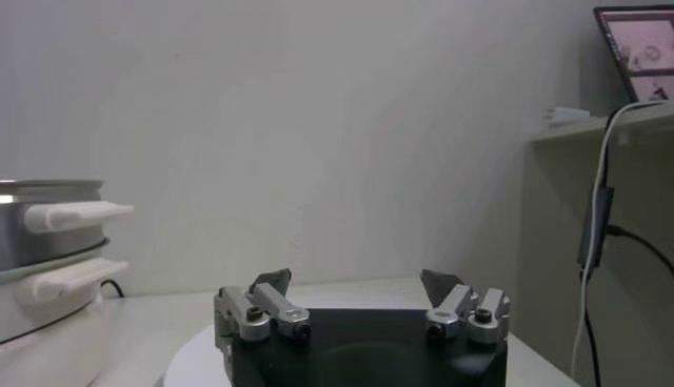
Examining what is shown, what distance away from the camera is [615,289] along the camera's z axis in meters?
0.799

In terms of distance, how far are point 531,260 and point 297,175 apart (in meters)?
0.566

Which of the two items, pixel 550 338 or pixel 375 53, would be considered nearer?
pixel 375 53

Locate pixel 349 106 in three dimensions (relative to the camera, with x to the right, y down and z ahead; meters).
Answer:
(0.017, -0.181, 0.705)

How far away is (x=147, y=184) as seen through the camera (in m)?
0.667

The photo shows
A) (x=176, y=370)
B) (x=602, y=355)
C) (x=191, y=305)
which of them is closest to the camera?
(x=176, y=370)

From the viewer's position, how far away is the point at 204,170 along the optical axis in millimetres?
677

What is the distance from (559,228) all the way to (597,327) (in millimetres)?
250

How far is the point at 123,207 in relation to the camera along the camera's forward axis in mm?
369

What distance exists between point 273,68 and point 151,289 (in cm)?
49.6

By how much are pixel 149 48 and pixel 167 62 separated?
0.041 m

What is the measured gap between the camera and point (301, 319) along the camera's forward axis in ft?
0.476

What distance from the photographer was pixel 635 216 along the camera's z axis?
79.6 cm

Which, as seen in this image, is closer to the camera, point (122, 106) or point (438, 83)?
point (122, 106)

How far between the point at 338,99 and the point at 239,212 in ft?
0.997

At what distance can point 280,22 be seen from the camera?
0.675 metres

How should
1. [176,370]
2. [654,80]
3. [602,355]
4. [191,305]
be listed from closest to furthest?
[176,370], [191,305], [654,80], [602,355]

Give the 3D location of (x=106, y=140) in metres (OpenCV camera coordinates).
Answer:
(-0.449, -0.105, 0.656)

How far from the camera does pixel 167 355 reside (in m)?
0.434

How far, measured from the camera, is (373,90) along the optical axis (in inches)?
27.96

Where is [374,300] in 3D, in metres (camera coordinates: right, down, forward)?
(0.057, 0.180, 0.590)

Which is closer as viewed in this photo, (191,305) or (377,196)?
(191,305)

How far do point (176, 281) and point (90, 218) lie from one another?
399 mm
